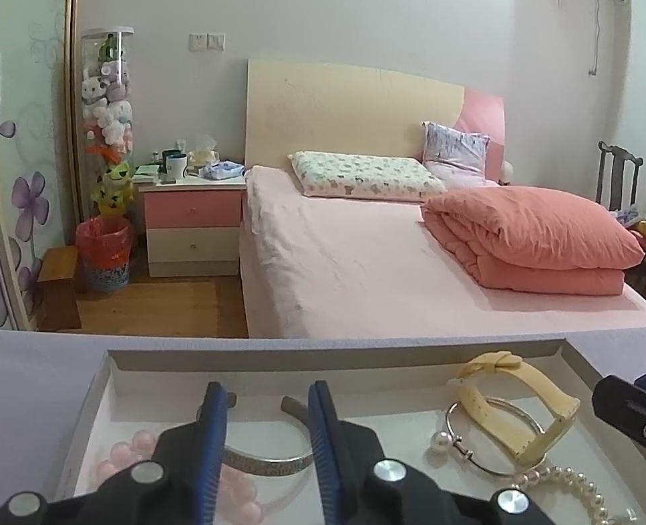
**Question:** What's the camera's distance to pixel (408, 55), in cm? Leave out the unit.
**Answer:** 200.1

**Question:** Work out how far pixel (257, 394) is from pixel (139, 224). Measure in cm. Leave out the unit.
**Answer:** 182.1

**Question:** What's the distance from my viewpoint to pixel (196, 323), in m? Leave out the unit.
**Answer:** 1.540

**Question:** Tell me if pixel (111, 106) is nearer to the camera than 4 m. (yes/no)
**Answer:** Yes.

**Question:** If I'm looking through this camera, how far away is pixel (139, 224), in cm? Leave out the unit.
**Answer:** 182.5

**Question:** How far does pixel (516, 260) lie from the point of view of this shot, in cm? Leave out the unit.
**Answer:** 107.3

